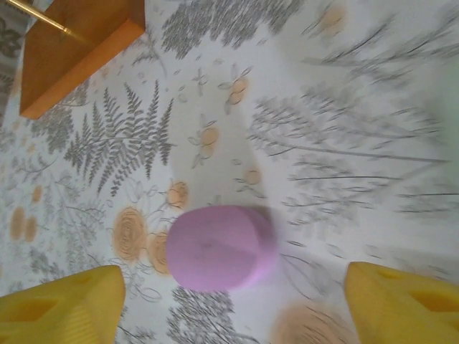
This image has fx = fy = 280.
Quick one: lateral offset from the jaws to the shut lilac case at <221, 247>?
0.005 metres to the left
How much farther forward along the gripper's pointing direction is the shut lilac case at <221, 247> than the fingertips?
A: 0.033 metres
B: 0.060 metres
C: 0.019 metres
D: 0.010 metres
A
